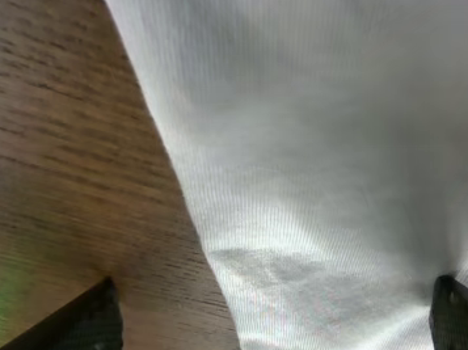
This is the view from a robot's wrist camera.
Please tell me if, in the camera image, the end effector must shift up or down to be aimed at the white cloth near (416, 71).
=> up
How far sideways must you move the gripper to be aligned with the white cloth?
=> right: 2.1 centimeters
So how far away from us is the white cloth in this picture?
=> 6.3 centimeters
